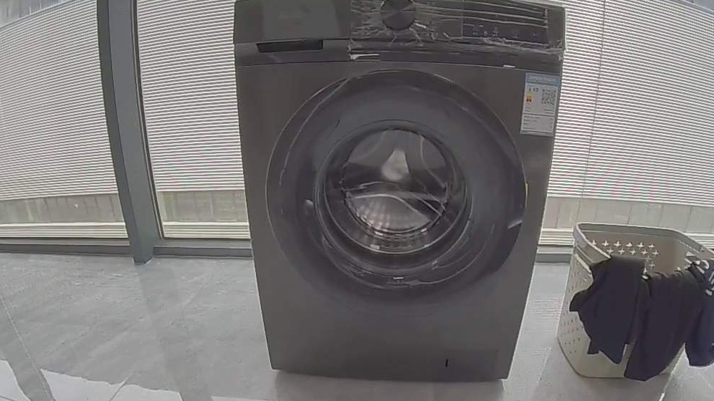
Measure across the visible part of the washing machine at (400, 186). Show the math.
Real span ≈ 57.9 cm
Edges: (245, 181), (546, 191)
Apparent span = √((546 - 245)² + (191 - 181)²) = 301 px
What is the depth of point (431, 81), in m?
0.602
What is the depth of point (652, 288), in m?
0.717
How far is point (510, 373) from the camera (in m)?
0.917
